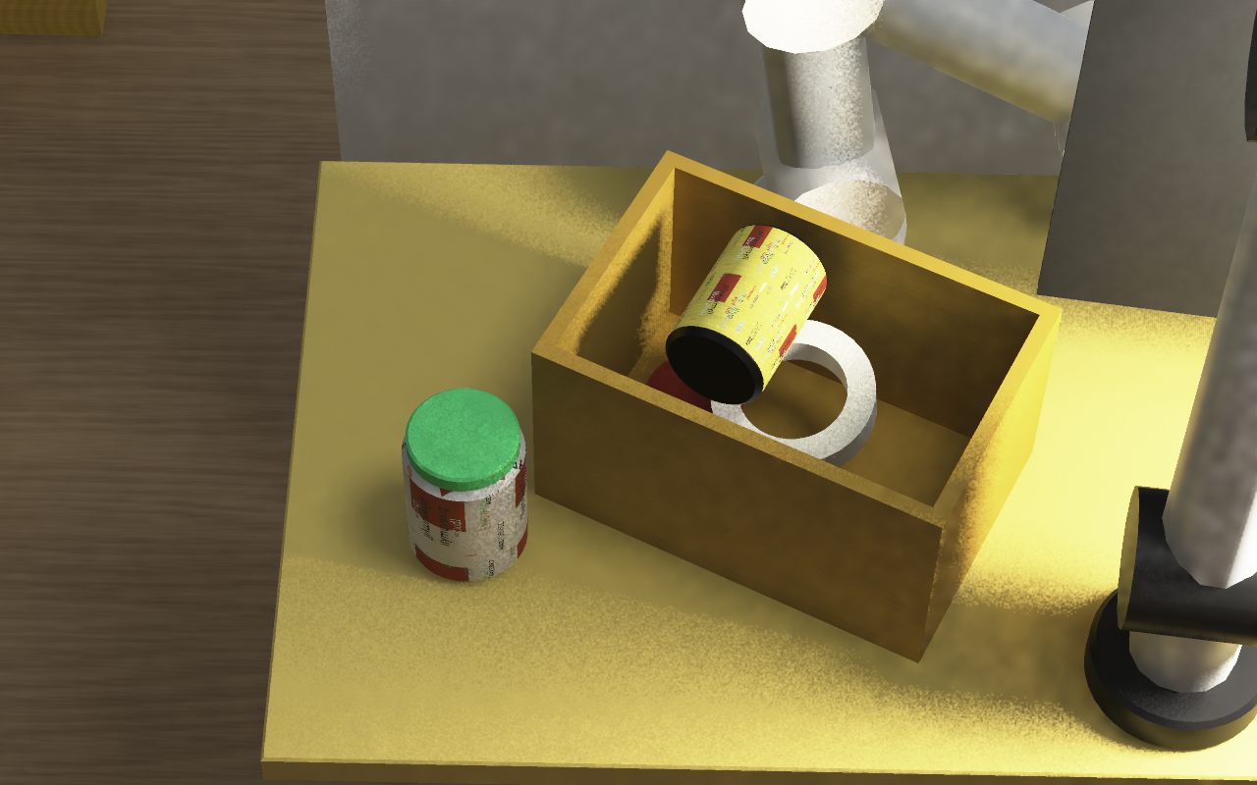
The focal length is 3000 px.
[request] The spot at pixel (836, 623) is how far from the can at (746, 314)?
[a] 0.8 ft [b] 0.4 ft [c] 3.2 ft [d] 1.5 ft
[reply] a
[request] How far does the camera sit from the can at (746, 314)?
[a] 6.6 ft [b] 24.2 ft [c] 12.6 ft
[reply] a
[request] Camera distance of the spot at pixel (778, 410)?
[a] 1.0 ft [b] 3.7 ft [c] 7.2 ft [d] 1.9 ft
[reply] c
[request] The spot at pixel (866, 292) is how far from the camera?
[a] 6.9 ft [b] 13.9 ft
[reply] a
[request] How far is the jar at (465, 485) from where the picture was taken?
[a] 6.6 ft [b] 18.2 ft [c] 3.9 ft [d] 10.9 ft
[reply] a
